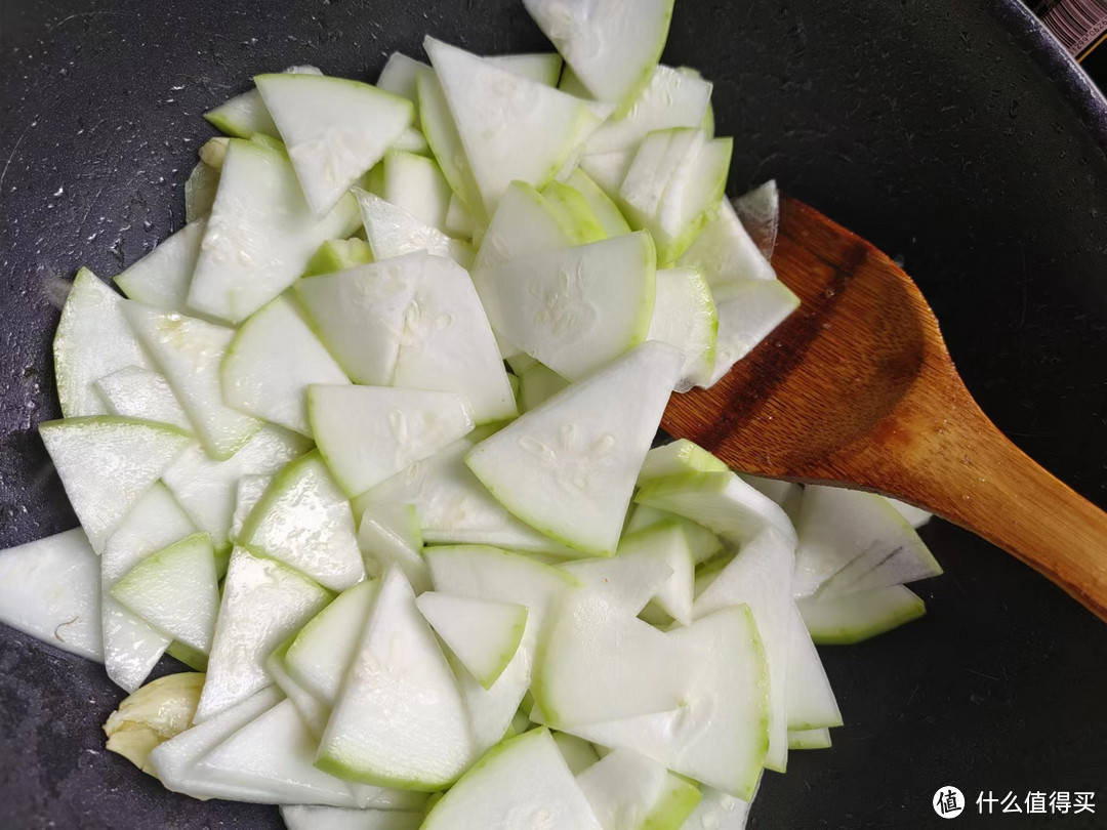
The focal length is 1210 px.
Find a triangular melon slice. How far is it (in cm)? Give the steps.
Location: (770, 617)
Edges: (751, 539), (783, 772)
Size in the image = sqrt((783 - 751)^2 + (772 - 539)^2) = 235 px
Physical size ≈ 6.0 cm
Distance from the camera = focal length * physical size / size in the image = 1210 * 6.0 / 235 = 30.9 cm
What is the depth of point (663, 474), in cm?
30.7
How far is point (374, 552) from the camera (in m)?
0.303
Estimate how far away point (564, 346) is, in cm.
30.4
